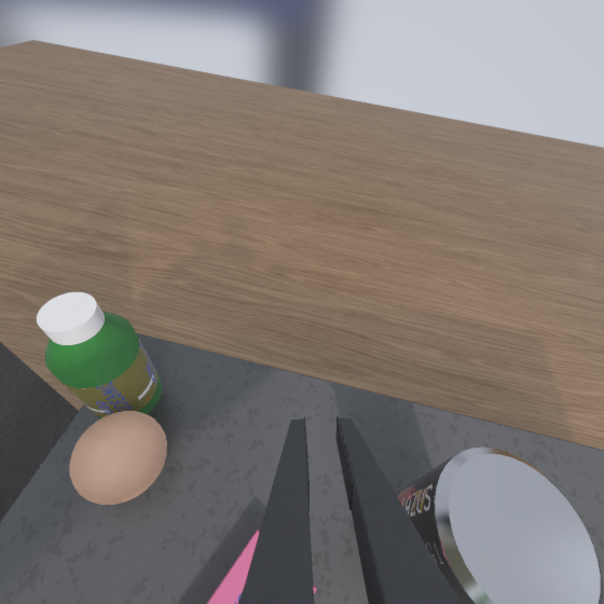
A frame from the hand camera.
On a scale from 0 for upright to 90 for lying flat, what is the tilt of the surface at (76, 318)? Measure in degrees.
Roughly 90°

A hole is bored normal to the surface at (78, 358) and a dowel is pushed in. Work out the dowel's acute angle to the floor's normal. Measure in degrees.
Roughly 59°

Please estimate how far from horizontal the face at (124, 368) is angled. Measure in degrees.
Roughly 89°

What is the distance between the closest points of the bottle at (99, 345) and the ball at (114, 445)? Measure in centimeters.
Roughly 0.5 centimetres

